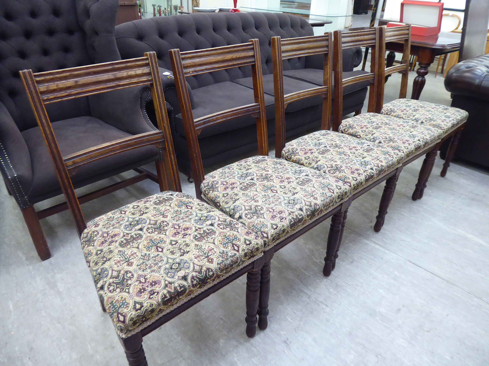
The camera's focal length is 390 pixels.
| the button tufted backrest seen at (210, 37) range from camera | 2.99 meters |
